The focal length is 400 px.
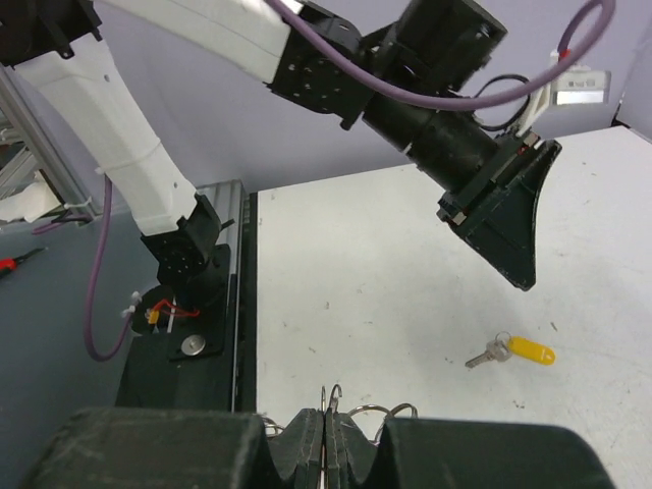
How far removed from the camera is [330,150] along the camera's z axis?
0.748 meters

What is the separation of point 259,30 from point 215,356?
355 millimetres

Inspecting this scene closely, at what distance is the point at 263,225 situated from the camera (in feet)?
2.170

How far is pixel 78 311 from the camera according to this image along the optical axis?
56.9 centimetres

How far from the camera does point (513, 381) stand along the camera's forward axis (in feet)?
1.332

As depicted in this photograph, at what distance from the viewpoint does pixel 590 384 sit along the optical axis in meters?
0.393

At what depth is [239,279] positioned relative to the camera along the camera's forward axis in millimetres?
573

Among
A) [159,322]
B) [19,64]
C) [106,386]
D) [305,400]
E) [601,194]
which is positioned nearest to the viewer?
[19,64]

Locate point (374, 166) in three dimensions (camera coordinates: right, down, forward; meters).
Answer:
(0.098, -0.149, 0.782)

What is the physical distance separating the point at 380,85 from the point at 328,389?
1.011 feet

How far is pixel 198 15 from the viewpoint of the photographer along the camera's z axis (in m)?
0.288

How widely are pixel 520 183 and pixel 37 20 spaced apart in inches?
15.25

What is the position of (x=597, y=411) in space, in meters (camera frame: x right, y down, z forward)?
(0.257, 0.158, 0.373)

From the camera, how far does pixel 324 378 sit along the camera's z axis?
43.8 centimetres

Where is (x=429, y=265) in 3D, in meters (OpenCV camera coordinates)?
(0.142, 0.030, 0.543)

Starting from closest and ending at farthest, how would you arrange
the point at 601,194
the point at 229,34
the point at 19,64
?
the point at 229,34 → the point at 19,64 → the point at 601,194

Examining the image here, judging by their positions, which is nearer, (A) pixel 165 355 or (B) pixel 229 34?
(B) pixel 229 34

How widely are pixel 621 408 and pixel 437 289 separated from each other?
0.705 feet

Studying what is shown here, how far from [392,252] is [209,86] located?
0.396 meters

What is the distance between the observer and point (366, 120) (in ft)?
1.091

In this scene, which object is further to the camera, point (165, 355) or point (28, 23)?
point (165, 355)

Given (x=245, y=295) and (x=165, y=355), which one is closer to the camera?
(x=165, y=355)

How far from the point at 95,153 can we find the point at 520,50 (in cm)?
66.3
